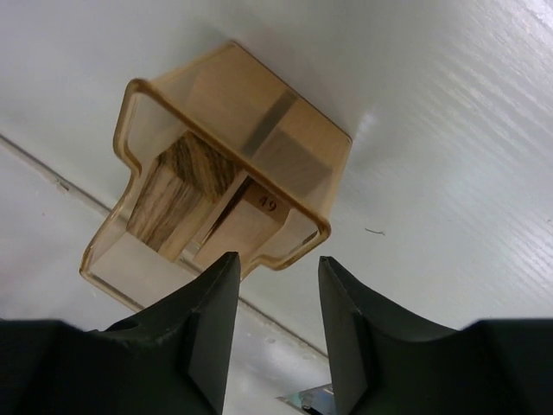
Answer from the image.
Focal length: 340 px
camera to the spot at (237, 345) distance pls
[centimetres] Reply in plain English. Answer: Estimated at 32.7 cm.
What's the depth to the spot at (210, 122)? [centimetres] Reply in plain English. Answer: Around 11.2 cm.
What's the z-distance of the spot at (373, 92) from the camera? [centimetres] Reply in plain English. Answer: 14.0 cm or so.
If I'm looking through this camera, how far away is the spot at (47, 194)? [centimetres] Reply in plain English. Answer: The spot at (47, 194) sits about 27.0 cm away.
